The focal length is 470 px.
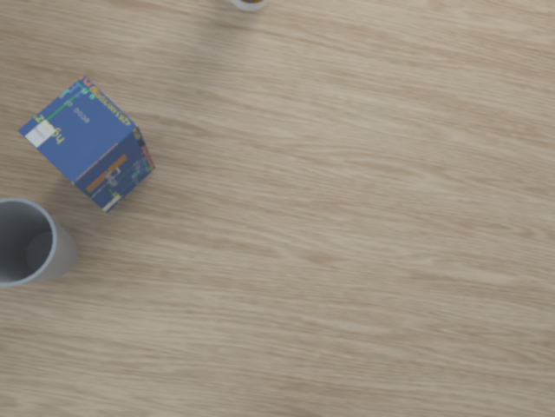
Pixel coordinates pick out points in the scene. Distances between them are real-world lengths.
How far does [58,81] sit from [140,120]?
0.103 metres

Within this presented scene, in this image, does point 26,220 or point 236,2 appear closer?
point 26,220

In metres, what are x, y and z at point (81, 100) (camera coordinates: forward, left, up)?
(0.406, 0.169, 0.093)

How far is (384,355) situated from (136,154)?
13.57 inches

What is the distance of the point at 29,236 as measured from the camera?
49.0 centimetres

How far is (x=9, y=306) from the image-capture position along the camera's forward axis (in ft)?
1.601

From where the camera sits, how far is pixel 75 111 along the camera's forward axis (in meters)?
0.403

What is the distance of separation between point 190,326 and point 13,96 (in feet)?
1.061

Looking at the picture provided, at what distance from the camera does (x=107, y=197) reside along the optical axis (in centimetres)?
48.2

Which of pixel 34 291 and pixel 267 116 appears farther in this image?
pixel 267 116

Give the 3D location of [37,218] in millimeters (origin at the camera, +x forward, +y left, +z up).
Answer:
(457, 232, -10)

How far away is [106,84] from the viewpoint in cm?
54.7

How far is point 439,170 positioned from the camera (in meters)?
0.585

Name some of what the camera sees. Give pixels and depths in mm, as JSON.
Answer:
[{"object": "cup", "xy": [32, 244], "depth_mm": 499}, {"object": "box", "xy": [91, 143], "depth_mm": 400}]

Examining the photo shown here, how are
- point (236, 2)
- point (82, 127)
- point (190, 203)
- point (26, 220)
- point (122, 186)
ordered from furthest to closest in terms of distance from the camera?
point (236, 2) → point (190, 203) → point (122, 186) → point (26, 220) → point (82, 127)

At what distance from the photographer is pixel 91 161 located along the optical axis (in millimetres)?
397

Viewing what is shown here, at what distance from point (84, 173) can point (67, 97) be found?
0.069m

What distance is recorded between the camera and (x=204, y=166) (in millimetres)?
545
